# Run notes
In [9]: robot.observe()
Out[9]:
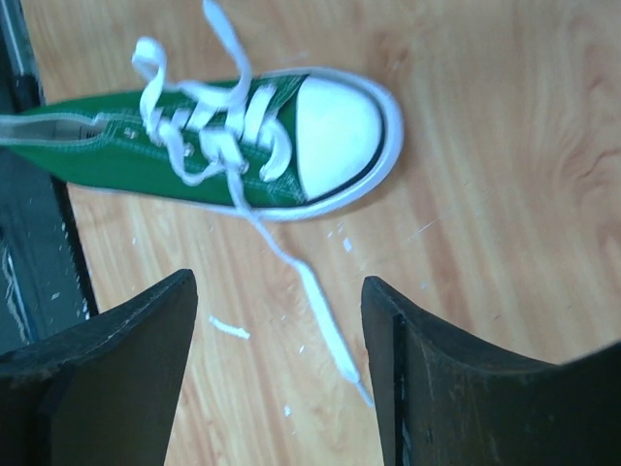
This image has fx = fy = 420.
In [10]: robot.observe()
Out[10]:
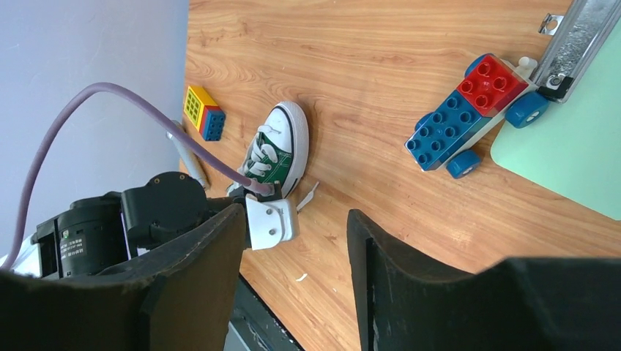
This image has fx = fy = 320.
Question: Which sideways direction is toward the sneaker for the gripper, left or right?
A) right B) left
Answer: B

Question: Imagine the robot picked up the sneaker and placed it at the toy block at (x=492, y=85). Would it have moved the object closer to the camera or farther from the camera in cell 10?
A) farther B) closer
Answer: B

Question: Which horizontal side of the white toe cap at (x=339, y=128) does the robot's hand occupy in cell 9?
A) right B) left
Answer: B

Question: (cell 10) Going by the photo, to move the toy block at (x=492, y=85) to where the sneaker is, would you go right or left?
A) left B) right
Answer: A

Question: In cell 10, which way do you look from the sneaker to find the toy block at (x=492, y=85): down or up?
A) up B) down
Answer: A

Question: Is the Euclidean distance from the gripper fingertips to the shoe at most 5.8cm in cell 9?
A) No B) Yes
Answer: A

